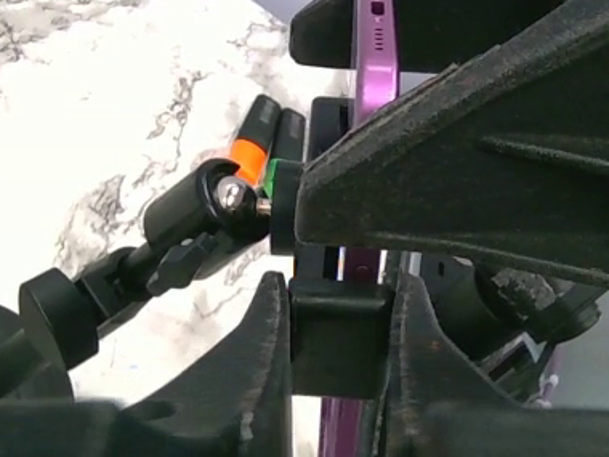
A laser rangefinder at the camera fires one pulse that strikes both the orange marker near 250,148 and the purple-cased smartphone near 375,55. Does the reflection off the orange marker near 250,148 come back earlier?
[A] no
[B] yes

A

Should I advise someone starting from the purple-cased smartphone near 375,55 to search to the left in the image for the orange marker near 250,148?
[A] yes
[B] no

A

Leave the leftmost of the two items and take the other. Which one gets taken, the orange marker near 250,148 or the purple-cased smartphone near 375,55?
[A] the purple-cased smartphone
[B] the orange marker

A

